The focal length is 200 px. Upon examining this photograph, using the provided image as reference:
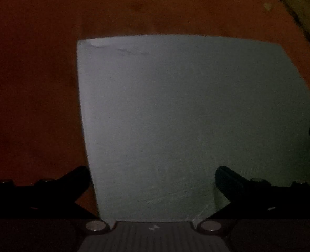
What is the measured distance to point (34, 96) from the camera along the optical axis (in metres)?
0.243

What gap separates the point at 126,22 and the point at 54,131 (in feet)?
0.728

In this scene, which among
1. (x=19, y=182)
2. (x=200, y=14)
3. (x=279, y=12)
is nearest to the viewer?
(x=19, y=182)

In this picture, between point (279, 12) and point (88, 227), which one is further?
point (279, 12)

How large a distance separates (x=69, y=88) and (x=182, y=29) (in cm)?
23.3

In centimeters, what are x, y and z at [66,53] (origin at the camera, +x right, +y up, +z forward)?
(-14.0, 11.3, 27.2)

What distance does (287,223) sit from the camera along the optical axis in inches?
2.08

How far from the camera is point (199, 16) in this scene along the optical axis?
0.368m

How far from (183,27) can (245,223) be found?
0.362 metres

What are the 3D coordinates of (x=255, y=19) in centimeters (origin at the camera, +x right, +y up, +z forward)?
(28.0, 29.6, 43.5)

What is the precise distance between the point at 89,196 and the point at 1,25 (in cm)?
35.3

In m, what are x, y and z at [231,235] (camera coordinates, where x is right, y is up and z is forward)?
(0.025, -0.036, 0.054)

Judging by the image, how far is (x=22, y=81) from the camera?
243mm

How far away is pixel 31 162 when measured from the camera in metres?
0.220

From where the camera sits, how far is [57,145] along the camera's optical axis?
0.774 feet

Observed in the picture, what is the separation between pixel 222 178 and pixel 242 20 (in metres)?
0.455

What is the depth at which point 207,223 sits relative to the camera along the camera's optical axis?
0.061 m

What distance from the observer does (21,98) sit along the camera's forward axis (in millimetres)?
237

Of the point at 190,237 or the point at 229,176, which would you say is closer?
the point at 190,237

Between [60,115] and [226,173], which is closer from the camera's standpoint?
[226,173]

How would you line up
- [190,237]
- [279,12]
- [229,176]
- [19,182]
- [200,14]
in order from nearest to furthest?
[190,237], [229,176], [19,182], [200,14], [279,12]

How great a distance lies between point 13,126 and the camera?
22.4 cm

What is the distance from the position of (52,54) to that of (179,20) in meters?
0.246
